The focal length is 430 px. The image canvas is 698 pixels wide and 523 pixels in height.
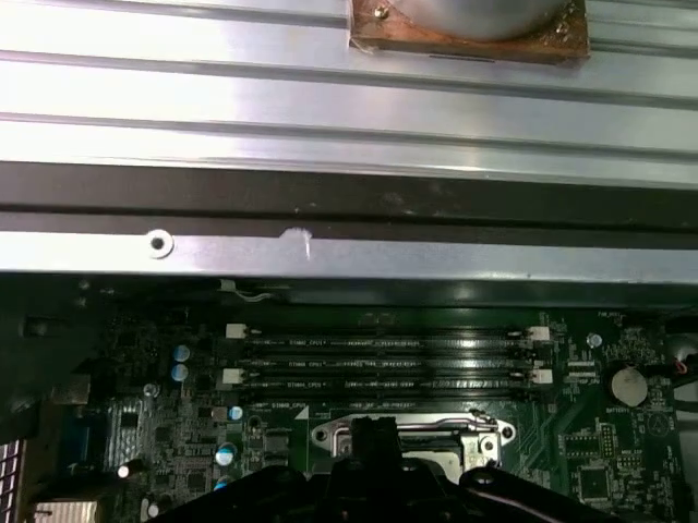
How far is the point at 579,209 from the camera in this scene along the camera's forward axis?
0.260 ft

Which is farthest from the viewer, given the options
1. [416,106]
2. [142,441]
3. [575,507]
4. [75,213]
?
[416,106]

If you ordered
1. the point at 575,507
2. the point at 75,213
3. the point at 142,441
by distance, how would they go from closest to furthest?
the point at 75,213 → the point at 575,507 → the point at 142,441

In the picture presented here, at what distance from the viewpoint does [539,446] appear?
0.219m

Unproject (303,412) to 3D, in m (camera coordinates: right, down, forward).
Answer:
(-0.021, 0.072, 0.211)

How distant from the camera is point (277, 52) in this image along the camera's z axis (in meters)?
0.268

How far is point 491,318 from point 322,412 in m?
0.099

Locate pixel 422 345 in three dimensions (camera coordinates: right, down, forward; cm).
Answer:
(3.9, 4.1, 22.0)

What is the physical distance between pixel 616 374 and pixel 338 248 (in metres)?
0.214

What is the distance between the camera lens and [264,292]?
0.646ft

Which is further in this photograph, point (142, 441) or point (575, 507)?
point (142, 441)

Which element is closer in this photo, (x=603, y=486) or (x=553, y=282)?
(x=553, y=282)

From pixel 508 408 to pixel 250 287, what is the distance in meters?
0.144

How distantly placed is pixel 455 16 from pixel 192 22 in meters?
0.161

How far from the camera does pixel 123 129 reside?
25.0 centimetres

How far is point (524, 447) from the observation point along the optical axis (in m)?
0.218

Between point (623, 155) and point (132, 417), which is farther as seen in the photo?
point (623, 155)

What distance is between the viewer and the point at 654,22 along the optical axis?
0.971ft

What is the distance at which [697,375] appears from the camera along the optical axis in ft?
0.794

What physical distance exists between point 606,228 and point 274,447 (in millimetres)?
176

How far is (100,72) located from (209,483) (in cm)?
23.8

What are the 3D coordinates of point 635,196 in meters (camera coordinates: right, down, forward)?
(0.054, -0.013, 0.081)

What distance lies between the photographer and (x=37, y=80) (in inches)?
9.84
